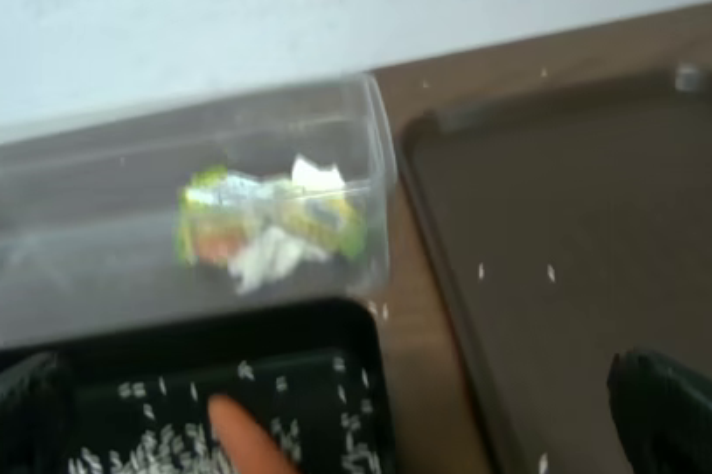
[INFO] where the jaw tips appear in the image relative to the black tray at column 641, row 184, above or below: Below.
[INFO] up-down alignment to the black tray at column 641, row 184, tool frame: Down: 115 mm.
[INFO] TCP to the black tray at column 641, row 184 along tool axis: 303 mm.
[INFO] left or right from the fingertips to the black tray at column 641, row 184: Right.
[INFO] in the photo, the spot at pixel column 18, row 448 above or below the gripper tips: Below.
